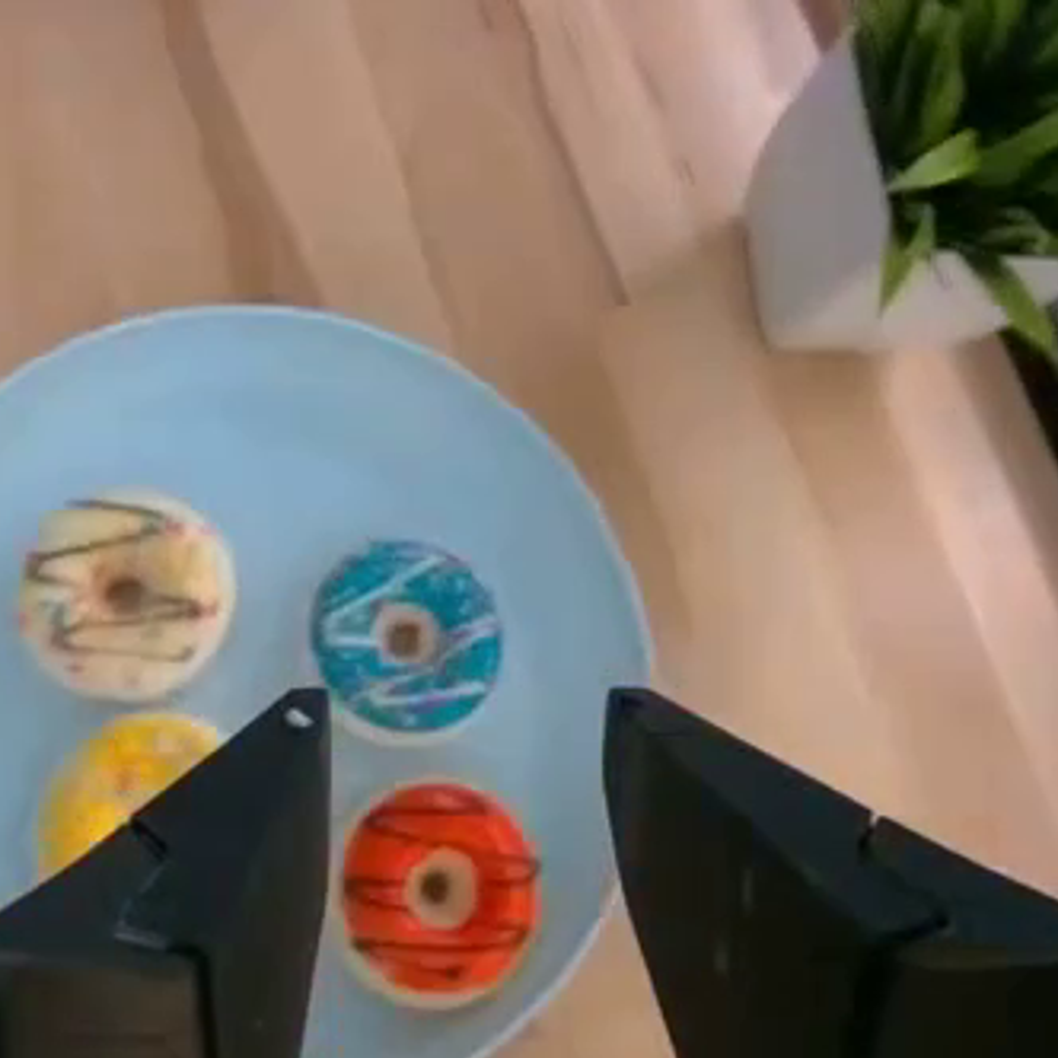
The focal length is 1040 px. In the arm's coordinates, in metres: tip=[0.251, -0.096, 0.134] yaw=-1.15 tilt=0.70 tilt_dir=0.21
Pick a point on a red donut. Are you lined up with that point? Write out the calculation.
Red donut: pixel (438, 884)
Where the gripper would land if lowered straight down: (329, 841)
Offset right in the picture ≈ 0.022 m
Offset up in the picture ≈ -0.010 m
Picture right, in the arm's axes = (cos(yaw), sin(yaw)) = (cos(-1.15), sin(-1.15)) = (0.408, -0.913)
Picture up, in the arm's axes = (-sin(yaw), cos(yaw)) = (0.913, 0.408)
Move = offset right × picture right + offset up × picture up = 0.022 × (0.408, -0.913) + (-0.010) × (0.913, 0.408) = (0.000, -0.024) m
New position = tip + move = (0.251, -0.096) + (0.000, -0.024) = (0.251, -0.120) m
Length of the move = √(0.000² + (-0.024)²) = 0.024 m
Lined up (within 0.02 m)? 0.024 ≥ 0.02, so no
